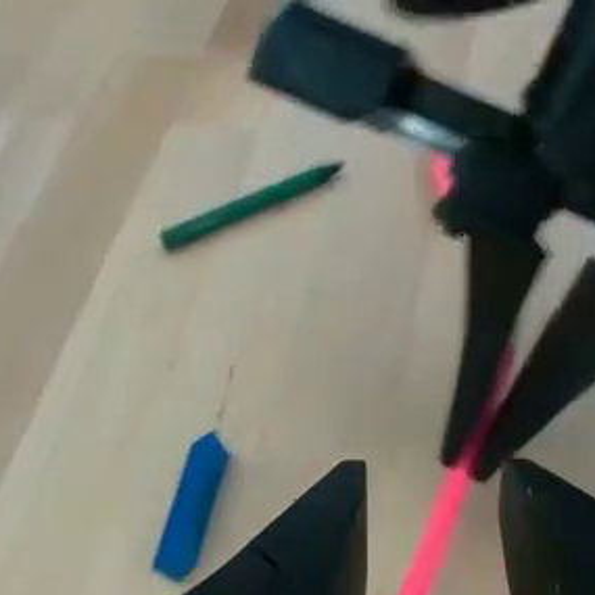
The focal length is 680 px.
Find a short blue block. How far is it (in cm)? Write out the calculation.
Pixel: (207, 456)
Endpoints: (170, 578), (216, 432)
Apparent span = sqrt((216 - 170)^2 + (578 - 432)^2) = 153 px
Real span ≈ 5.1 cm
Distance = focal length * real span / apparent span = 680 * 5.1 / 153 = 22.7 cm
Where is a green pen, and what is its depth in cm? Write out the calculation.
Pixel: (295, 186)
Endpoints: (162, 243), (340, 167)
Apparent span = sqrt((340 - 162)^2 + (243 - 167)^2) = 194 px
Real span ≈ 8.8 cm
Distance = focal length * real span / apparent span = 680 * 8.8 / 194 = 30.8 cm
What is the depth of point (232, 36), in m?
0.371
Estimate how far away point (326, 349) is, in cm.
27.2
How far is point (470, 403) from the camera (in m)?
0.195
